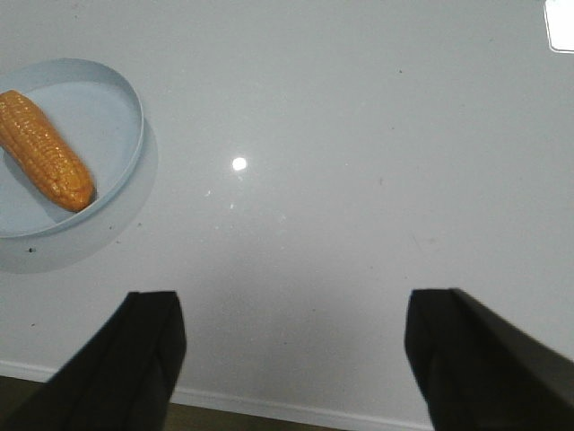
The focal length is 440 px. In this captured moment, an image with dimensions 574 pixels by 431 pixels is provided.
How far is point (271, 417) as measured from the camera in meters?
0.290

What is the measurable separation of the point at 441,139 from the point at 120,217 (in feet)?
0.906

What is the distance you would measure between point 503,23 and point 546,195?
187 mm

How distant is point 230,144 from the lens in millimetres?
390

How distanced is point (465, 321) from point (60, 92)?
44.4 cm

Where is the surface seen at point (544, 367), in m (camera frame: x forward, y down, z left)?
(0.074, 0.027, -0.043)

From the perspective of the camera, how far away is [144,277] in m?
0.339

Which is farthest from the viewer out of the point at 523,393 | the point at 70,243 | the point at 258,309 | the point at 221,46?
the point at 221,46

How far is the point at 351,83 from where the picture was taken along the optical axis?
41.1 cm

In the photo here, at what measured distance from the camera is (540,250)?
32.8 centimetres

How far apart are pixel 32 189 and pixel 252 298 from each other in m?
0.215

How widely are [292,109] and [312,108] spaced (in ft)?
0.059

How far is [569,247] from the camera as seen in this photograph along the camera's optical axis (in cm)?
32.7

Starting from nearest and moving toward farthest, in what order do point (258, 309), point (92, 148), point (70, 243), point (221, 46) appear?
point (258, 309), point (70, 243), point (92, 148), point (221, 46)

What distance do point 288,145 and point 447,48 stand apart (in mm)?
182

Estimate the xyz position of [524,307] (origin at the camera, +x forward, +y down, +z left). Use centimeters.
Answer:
(31.0, 7.1, -16.7)

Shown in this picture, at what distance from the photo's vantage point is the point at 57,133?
40.8 cm

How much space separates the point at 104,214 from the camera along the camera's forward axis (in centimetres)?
36.7

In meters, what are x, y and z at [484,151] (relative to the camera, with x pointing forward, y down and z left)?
(0.368, -0.045, -0.166)

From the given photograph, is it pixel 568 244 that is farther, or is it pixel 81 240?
pixel 81 240

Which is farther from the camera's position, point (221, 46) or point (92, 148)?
point (221, 46)

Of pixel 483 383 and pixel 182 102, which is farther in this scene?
pixel 182 102

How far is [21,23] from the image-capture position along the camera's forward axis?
0.481 metres
